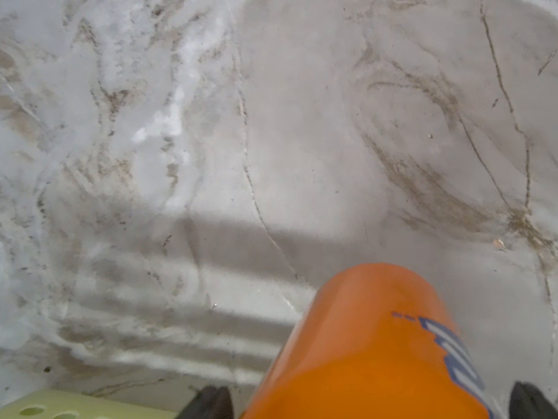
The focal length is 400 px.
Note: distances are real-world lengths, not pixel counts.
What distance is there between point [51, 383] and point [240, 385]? 3.7 in
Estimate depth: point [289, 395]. 3.0 in
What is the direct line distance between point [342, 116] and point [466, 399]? 5.7 in
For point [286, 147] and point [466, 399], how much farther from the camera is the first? 5.1 in
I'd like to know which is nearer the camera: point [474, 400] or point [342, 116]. Point [474, 400]
